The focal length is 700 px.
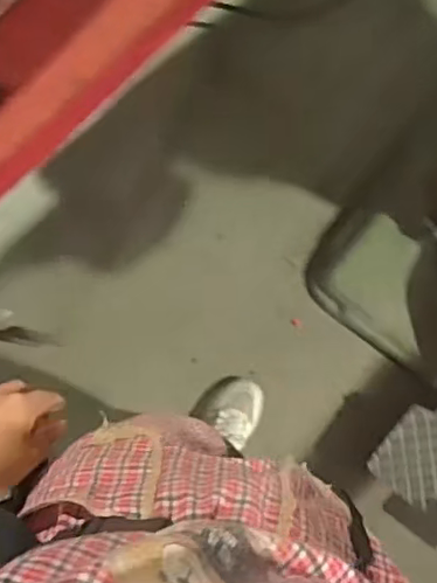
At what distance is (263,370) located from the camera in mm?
1408

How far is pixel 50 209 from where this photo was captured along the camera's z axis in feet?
4.479

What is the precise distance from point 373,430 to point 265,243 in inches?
17.26

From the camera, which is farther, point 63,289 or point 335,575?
point 63,289

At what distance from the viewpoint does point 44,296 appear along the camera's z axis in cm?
136.1

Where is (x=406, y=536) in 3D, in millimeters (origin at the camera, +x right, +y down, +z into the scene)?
(378, 495, 1348)

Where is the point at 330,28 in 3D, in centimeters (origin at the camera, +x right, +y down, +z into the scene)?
(22.5, -51.8, 145.6)

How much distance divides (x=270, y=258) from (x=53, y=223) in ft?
1.414

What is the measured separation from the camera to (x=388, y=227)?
4.427ft

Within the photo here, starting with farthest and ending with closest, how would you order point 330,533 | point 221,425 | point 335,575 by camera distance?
point 221,425
point 330,533
point 335,575

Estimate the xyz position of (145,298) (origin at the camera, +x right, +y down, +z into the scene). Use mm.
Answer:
(-147, 19, 1419)

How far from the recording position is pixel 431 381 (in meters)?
1.365

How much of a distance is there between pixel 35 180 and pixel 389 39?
2.517ft

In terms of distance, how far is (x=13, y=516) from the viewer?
46.3 cm

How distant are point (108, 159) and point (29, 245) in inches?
8.87

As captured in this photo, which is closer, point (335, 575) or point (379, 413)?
point (335, 575)

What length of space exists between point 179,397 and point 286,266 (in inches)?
13.52

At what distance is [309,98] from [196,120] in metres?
0.247

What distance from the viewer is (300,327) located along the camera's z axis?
4.605ft

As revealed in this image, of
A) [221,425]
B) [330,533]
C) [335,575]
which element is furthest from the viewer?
[221,425]

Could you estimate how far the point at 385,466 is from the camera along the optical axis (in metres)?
1.262

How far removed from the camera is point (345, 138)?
4.943ft
